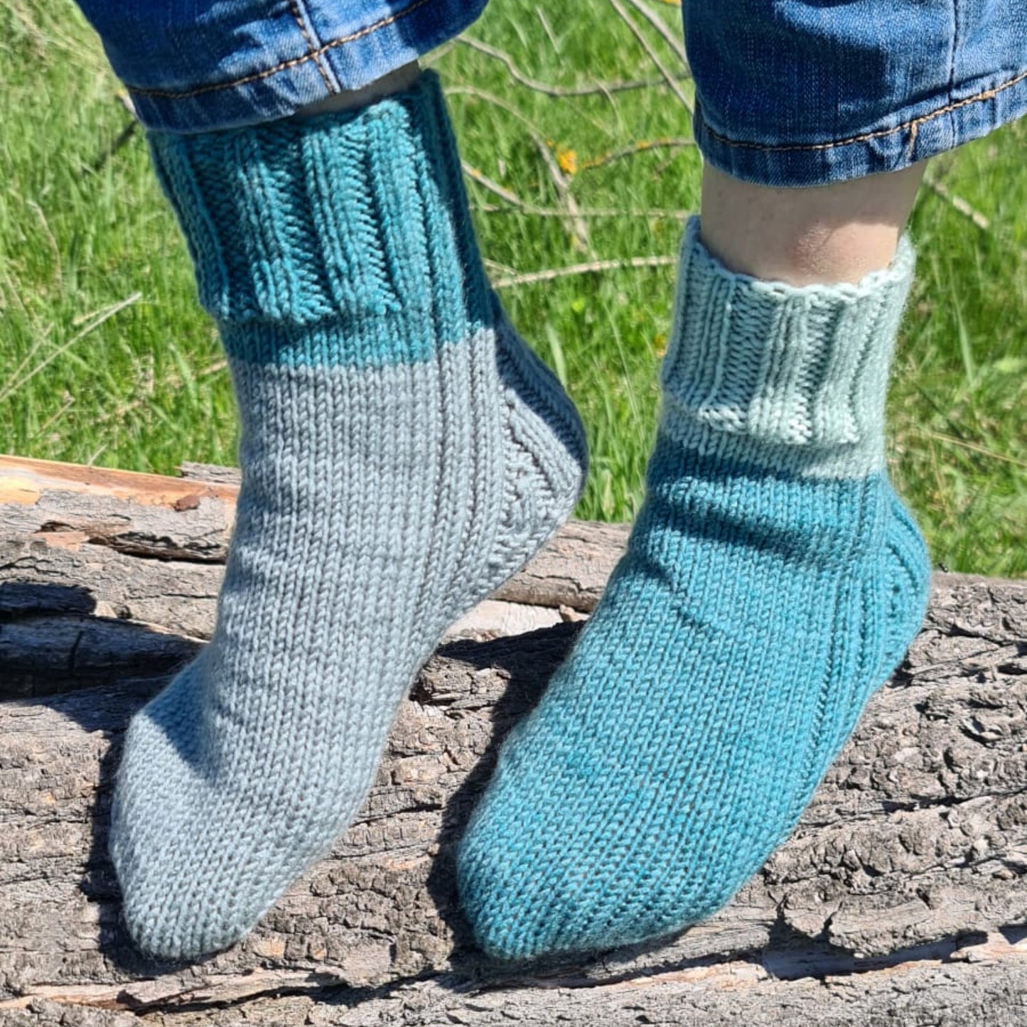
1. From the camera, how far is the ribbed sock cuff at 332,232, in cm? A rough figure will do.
approximately 66 cm
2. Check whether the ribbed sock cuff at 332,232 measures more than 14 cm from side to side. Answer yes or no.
no
